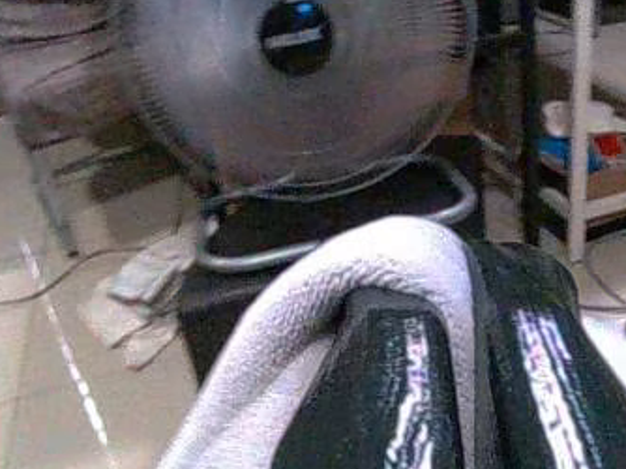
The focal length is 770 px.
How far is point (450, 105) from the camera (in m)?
1.01
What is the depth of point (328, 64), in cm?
94.8
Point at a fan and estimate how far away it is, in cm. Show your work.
Location: (298, 8)
Edges: (124, 25), (474, 27)
Size in pixels = √((474 - 124)² + (27 - 25)²) = 350 px
Physical size ≈ 43.5 cm
Distance = focal length × physical size / size in pixels = 770 × 43.5 / 350 = 95.7 cm
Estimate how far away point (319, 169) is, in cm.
103.3
